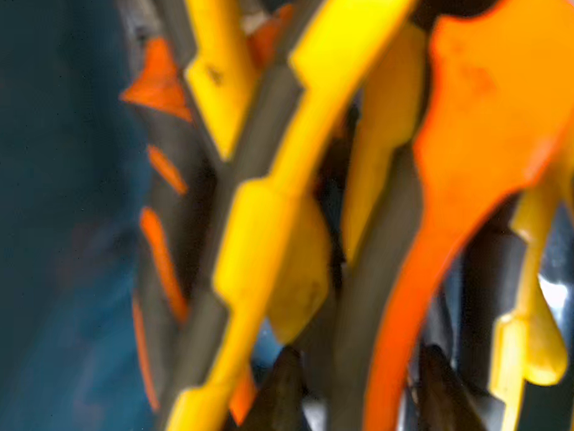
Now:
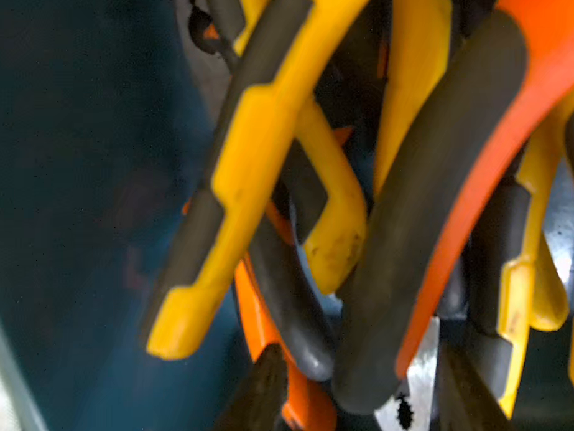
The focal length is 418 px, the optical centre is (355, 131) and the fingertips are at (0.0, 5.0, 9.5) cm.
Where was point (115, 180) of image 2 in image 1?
[58, 235]
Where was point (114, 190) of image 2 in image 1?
[58, 246]
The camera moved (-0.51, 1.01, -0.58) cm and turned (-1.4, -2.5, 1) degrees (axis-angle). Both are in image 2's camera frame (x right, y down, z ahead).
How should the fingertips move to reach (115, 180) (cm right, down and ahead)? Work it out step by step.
In image 1: (58, 235)
Lens distortion: small
Corrected for the turn = (58, 235) rotated by (1.4, 2.5, -1) degrees = (88, 226)
Shift in y = 226 - 180 = 46 px
Pixels from centre = 226 - 131 = 95 px
Depth = (focal length · move down - pixels from centre · move ahead) / shift = (418 · 1.01 - 95 · (-0.58)) / 46 = (422.18 - (-55.1)) / 46 = 477.28 / 46 = 10.4 cm
Right of the camera = (x - centre x) · depth / focal length = (115 - 355) · 10.4 / 418 = -6.0 cm
Down from the camera = (y - centre y) · depth / focal length = (180 - 131) · 10.4 / 418 = 1.2 cm
Offset = (right, down, depth) - fingertips = (-6.0, 1.2, 10.4) - (0.0, 5.0, 9.5) = (-6.0, -3.8, 0.9) cm
Is that point where the fingertips would close? no
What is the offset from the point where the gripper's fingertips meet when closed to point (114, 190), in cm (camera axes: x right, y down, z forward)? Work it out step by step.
In image 1: (58, 246)
Lens distortion: small
Corrected for the turn = (58, 246) rotated by (1.4, 2.5, -1) degrees = (88, 237)
Shift in y = 237 - 190 = 47 px
Pixels from centre = 237 - 131 = 106 px
Depth = (focal length · move down - pixels from centre · move ahead) / shift = (418 · 1.01 - 106 · (-0.58)) / 47 = (422.18 - (-61.48)) / 47 = 483.66 / 47 = 10.3 cm
Right of the camera = (x - centre x) · depth / focal length = (114 - 355) · 10.3 / 418 = -5.9 cm
Down from the camera = (y - centre y) · depth / focal length = (190 - 131) · 10.3 / 418 = 1.5 cm
Offset = (right, down, depth) - fingertips = (-5.9, 1.5, 10.3) - (0.0, 5.0, 9.5) = (-5.9, -3.5, 0.8) cm
Is that point where the fingertips would close? no
